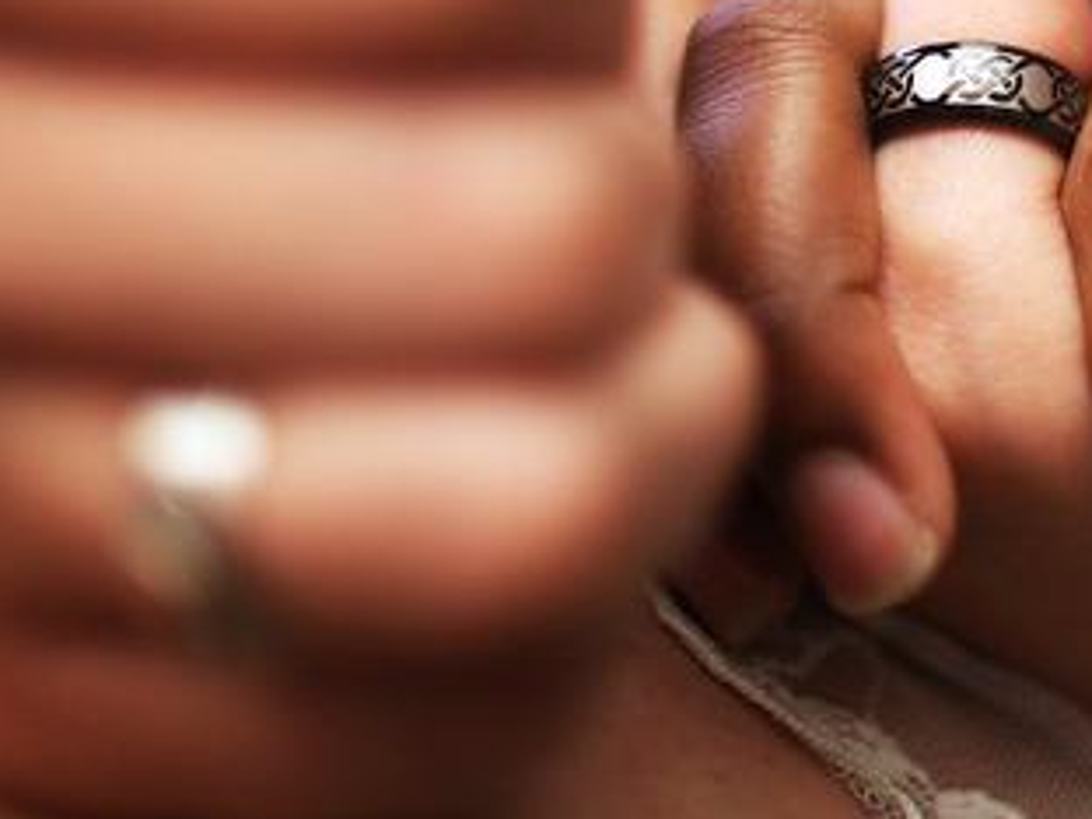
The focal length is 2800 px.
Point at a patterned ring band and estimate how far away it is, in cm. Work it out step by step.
Position in the image: (974, 92)
Edge pixels: (862, 85), (1086, 99)
Size in pixels = √((1086 - 862)² + (99 - 85)²) = 224 px
True size ≈ 2.3 cm
Distance from the camera = focal length × true size / size in pixels = 2800 × 2.3 / 224 = 28.7 cm
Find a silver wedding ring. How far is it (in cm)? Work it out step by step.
Position in the image: (194, 505)
Edge pixels: (187, 393), (201, 638)
Size in pixels = √((201 - 187)² + (638 - 393)²) = 245 px
True size ≈ 1.6 cm
Distance from the camera = focal length × true size / size in pixels = 2800 × 1.6 / 245 = 18.3 cm
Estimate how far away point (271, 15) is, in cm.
18.4
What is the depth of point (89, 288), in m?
0.185
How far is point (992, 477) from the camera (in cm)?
28.0
